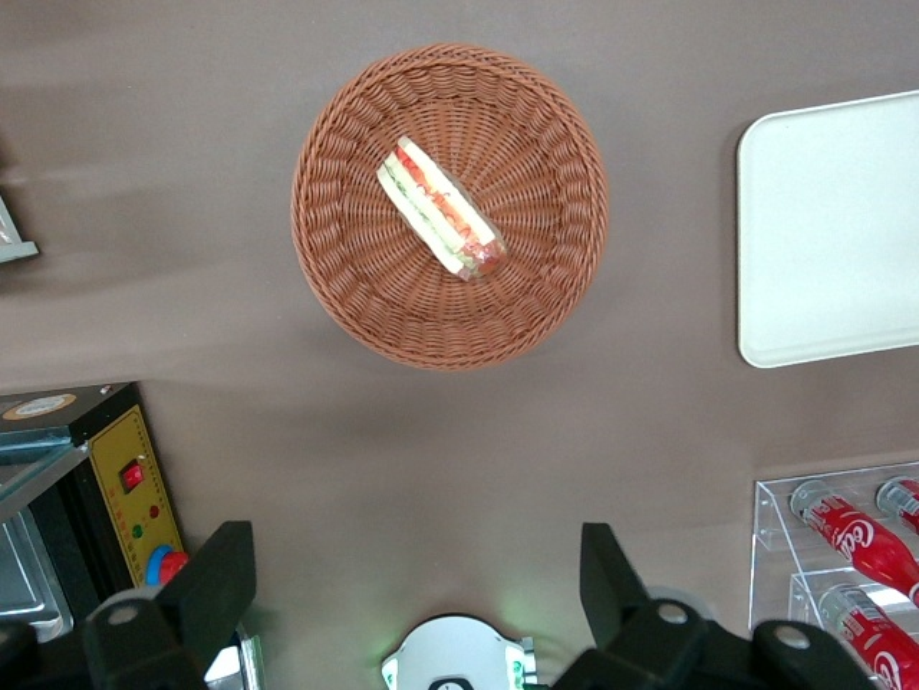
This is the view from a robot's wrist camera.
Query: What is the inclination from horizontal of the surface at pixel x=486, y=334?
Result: approximately 54°
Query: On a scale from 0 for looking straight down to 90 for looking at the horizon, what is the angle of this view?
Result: approximately 17°
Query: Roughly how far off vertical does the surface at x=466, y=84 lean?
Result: approximately 26°
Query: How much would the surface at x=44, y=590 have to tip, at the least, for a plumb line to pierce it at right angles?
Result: approximately 10°
